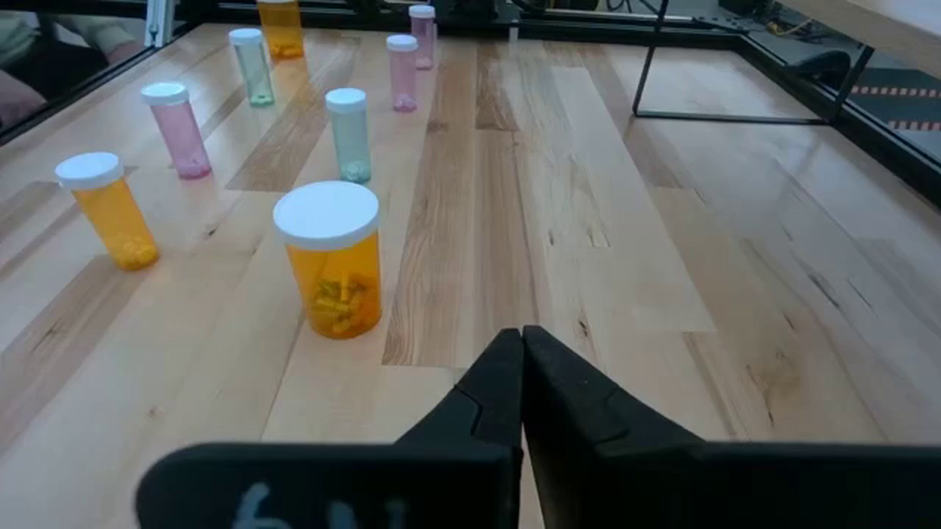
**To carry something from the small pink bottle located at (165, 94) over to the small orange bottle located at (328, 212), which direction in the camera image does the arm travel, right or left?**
right

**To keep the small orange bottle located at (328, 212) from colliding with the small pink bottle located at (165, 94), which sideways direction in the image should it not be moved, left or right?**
left

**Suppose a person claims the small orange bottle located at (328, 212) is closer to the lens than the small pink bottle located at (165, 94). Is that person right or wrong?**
right

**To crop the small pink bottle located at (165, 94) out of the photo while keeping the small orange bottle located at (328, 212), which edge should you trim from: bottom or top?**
top

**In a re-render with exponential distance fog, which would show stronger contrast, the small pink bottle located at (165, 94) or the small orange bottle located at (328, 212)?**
the small orange bottle

